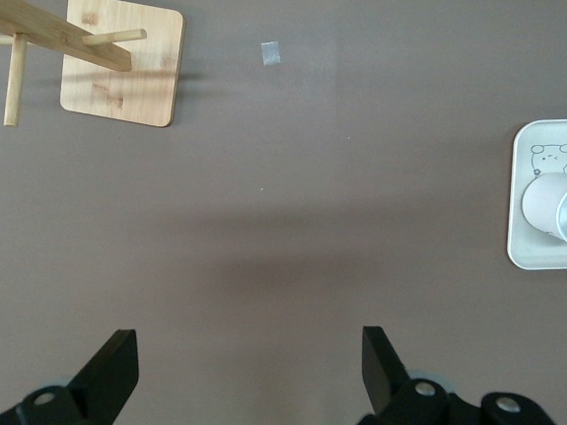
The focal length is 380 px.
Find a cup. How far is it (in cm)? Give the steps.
Location: (556, 197)
Opposite edges: (555, 174), (555, 236)
Apparent size = 236 - 174 = 62 px
Real size: about 8.8 cm
Distance = focal length * real size / apparent size = 380 * 8.8 / 62 = 53.9 cm
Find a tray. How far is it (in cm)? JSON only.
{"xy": [550, 146], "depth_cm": 54.2}
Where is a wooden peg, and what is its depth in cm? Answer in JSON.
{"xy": [138, 35], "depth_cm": 38.2}
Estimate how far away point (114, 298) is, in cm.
59.6
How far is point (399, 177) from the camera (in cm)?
55.6
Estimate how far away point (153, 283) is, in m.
0.59
